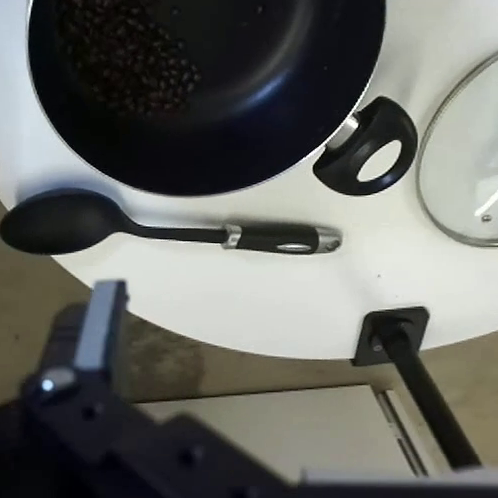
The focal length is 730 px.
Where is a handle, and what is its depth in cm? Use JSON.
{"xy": [383, 120], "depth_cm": 61.2}
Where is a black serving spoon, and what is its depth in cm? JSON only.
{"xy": [63, 220], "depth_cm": 67.7}
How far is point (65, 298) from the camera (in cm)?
185.5
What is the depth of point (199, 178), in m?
0.612
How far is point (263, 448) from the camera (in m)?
2.007
